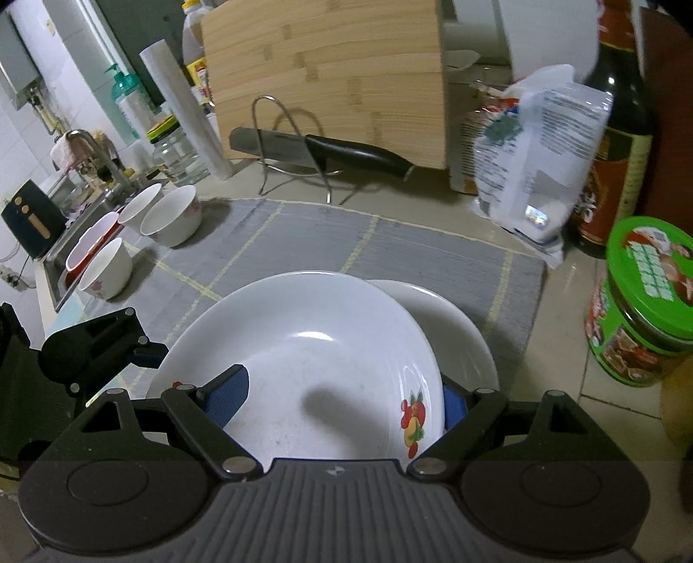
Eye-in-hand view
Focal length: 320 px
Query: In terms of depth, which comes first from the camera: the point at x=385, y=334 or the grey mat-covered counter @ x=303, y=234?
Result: the point at x=385, y=334
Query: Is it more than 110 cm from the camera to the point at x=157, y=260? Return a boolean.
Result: false
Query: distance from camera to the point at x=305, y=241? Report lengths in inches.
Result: 13.9 in
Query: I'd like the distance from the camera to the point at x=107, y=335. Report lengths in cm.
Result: 18.5 cm
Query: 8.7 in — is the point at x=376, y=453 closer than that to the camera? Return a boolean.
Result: true
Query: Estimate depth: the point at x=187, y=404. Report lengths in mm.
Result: 81 mm
